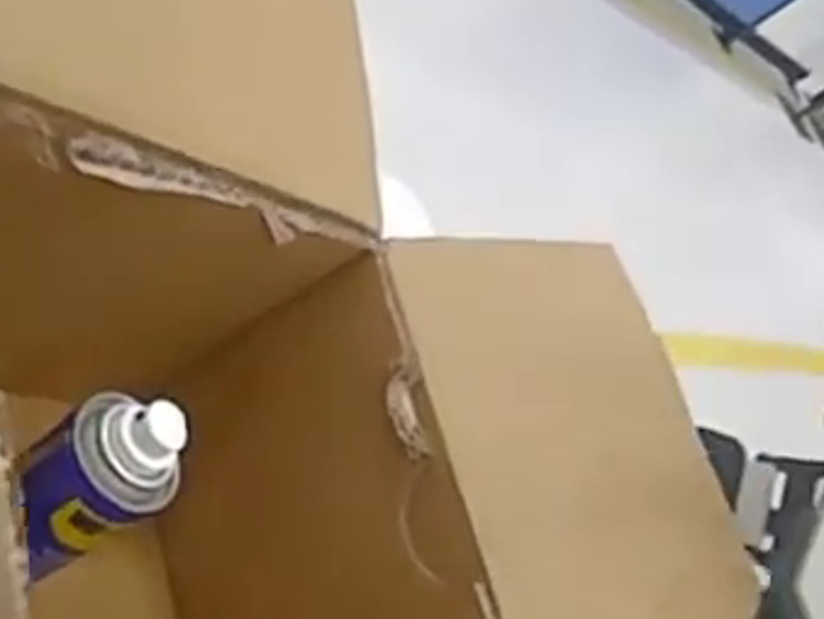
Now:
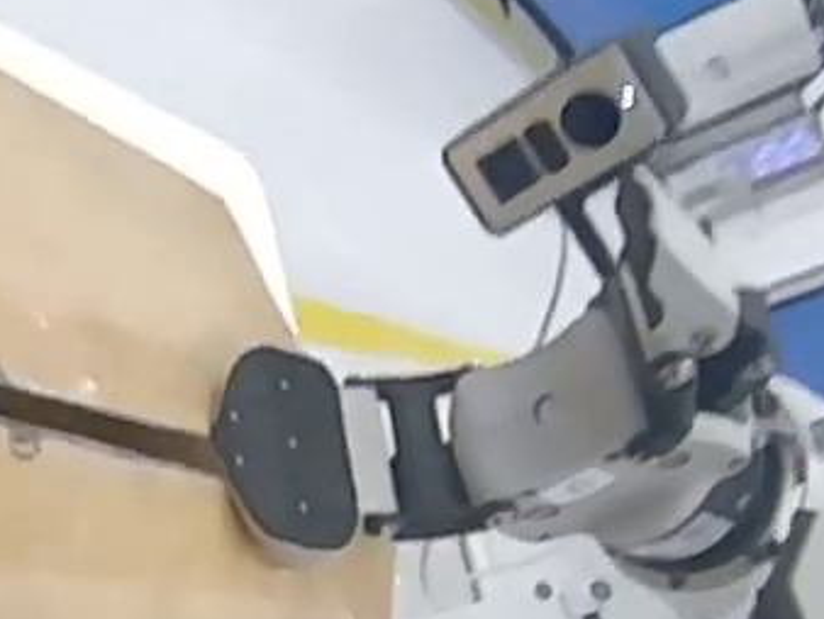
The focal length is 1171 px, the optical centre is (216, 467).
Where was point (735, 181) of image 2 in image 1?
out of view
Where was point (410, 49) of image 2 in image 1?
[560, 43]
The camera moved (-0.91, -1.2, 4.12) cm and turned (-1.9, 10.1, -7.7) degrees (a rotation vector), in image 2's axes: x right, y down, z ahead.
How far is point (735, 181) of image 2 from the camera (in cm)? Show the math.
In image 1: out of view, so can't triangulate
Estimated depth ≈ 684.1 cm
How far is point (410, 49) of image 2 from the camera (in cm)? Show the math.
In image 1: (560, 43)
Lens distortion: small
Without the rotation = (560, 43) rotated by (1.9, -10.1, 7.7) degrees = (402, 51)
Parallax in x = 402 - 410 = -8 px, too small to triangulate
Estimated depth ≈ 337.3 cm
